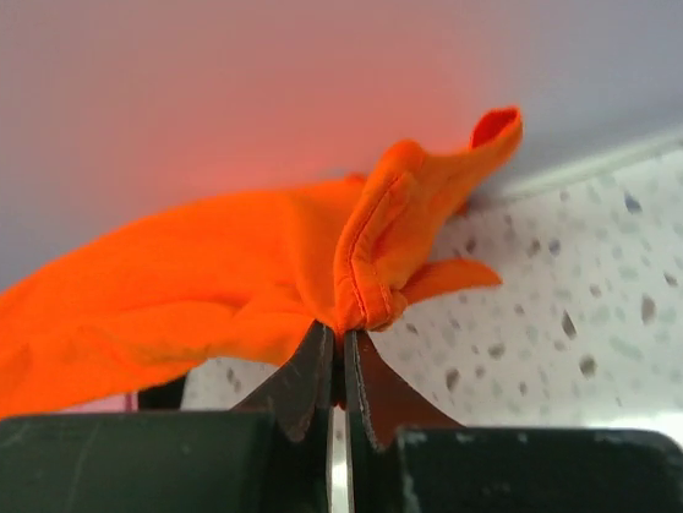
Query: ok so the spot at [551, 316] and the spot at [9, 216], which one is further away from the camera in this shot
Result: the spot at [9, 216]
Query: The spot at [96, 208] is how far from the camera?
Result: 0.603 m
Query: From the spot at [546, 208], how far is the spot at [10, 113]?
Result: 0.568 m
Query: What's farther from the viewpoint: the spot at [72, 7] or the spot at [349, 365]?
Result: the spot at [72, 7]
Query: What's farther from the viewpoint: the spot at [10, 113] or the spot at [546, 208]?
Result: the spot at [546, 208]
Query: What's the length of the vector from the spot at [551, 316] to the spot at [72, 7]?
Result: 0.520 m
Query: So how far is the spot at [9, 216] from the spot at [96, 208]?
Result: 0.111 m
